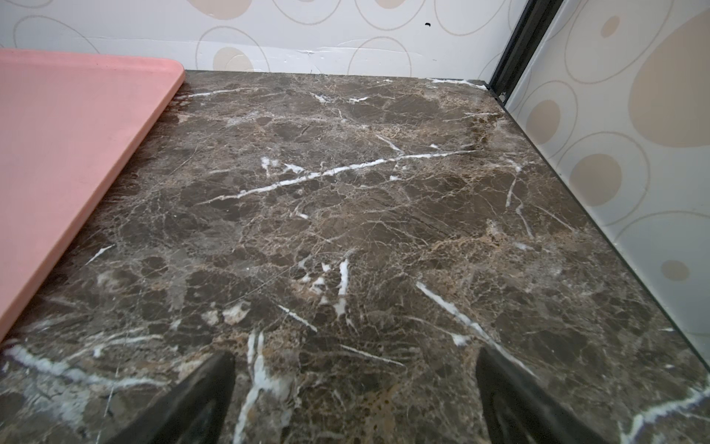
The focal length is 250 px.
Q: need to line the fingers up with the pink tray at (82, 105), which way, left or right? Format: JSON
A: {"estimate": "left"}
Q: How far is it, along the gripper's heading, from the fingertips to the pink tray, in centimetres? Format: JSON
A: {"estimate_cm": 22.4}
